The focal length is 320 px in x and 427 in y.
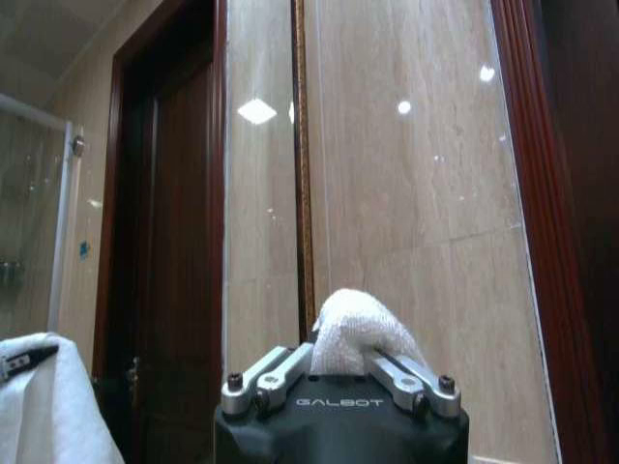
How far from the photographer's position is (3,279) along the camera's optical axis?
154.5 cm

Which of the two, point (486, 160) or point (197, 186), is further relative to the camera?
point (197, 186)

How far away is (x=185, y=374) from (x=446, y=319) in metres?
0.905

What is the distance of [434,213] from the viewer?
618mm

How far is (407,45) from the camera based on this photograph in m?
0.700

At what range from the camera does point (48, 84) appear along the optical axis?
189.0 cm

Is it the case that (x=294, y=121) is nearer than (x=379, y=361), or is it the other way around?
(x=379, y=361)

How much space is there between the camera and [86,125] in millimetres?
1628

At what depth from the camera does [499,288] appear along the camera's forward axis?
538 millimetres

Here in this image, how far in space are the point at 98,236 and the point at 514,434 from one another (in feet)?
5.197

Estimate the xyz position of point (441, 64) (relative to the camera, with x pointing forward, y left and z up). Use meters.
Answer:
(0.651, -0.264, 0.267)

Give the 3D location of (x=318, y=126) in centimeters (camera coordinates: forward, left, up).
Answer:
(80.7, -1.1, 21.0)

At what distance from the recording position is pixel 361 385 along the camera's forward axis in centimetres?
14.0

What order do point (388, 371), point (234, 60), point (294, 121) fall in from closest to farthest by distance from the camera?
point (388, 371)
point (294, 121)
point (234, 60)

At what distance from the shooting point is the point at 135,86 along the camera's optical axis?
1.468 metres

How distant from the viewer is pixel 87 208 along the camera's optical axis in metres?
1.502

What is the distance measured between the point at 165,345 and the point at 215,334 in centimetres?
41.0

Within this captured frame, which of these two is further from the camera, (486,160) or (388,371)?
(486,160)

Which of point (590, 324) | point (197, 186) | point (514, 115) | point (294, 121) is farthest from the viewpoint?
point (197, 186)

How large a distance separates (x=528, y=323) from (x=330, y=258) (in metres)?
0.390

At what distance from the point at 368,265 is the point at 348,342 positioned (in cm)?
53.7

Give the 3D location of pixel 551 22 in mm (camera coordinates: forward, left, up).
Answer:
(619, -470, 316)

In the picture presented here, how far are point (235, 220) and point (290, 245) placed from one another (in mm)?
218
